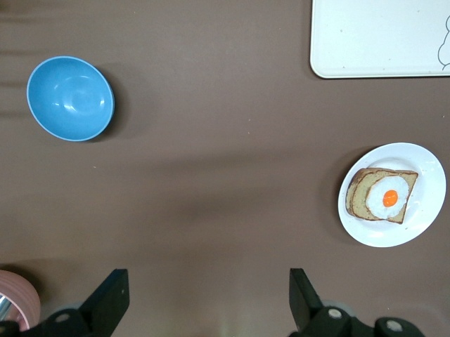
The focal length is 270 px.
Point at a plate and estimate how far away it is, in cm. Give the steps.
Pixel: (397, 156)
Endpoints: (351, 235), (432, 154)
Span in the image = sqrt((432 - 351)^2 + (235 - 154)^2) = 115 px
True span: about 22.5 cm
Distance = focal length * true span / span in the image = 270 * 22.5 / 115 = 52.8 cm
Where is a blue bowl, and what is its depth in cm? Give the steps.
Pixel: (69, 95)
Endpoints: (42, 126), (98, 70)
Span in the image = sqrt((98 - 42)^2 + (126 - 70)^2) = 79 px
True span: about 13.2 cm
Distance = focal length * true span / span in the image = 270 * 13.2 / 79 = 45.1 cm
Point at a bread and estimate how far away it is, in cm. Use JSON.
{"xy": [366, 177], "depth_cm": 52.2}
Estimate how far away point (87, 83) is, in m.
0.471
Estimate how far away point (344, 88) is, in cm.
51.3
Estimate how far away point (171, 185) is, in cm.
54.0
